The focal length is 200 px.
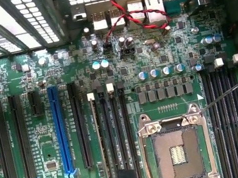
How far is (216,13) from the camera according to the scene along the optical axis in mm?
232

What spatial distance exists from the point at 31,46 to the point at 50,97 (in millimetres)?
56

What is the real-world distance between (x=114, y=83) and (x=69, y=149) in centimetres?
8.5

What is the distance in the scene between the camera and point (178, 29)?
227 mm

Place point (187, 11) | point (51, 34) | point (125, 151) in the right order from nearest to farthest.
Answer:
1. point (51, 34)
2. point (125, 151)
3. point (187, 11)

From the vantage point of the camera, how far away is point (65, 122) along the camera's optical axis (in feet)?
0.682

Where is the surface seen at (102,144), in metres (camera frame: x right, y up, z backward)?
(-0.018, -0.058, -0.207)

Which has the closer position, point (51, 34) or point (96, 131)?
point (51, 34)

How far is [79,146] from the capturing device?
0.197 metres

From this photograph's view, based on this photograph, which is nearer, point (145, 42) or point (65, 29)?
point (65, 29)

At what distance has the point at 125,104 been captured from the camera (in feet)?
0.690

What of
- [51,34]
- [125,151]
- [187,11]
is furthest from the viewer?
[187,11]

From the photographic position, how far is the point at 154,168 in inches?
8.26

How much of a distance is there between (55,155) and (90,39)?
0.427ft

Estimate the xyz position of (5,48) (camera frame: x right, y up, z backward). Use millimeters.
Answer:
(-112, 40, -193)

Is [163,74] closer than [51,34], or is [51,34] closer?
[51,34]

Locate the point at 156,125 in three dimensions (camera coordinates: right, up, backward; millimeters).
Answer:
(40, -39, -212)

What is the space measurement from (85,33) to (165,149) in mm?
151

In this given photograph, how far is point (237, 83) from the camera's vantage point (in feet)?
0.729

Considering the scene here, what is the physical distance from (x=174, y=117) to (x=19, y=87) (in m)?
0.169

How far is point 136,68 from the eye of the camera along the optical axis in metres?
0.220

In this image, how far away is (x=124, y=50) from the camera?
21.0 cm

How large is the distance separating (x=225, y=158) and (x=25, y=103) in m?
0.223
